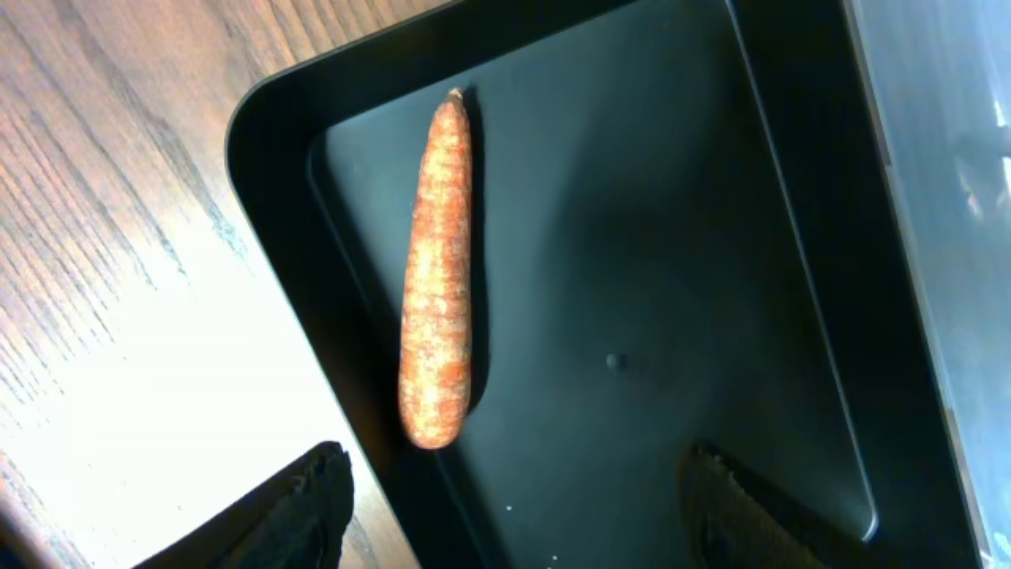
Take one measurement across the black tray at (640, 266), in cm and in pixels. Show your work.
Physical span ≈ 19.4 cm
Edge pixels: (328, 377), (896, 238)
Apparent span = √((896 - 328)² + (377 - 238)²) = 585 px
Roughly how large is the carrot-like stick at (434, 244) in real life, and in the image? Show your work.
Physical span ≈ 12.1 cm
Edge pixels: (433, 448), (436, 111)
Apparent span = √((436 - 433)² + (448 - 111)²) = 337 px
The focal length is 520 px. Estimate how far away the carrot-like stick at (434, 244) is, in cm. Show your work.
Distance from the camera = focal length × physical span / apparent span = 520 × 12.1 / 337 = 18.7 cm
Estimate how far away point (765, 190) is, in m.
0.199
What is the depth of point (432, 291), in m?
0.180
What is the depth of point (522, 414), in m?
0.212
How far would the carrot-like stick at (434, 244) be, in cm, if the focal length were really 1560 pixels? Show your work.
Distance from the camera = focal length × physical span / apparent span = 1560 × 12.1 / 337 = 56.0 cm
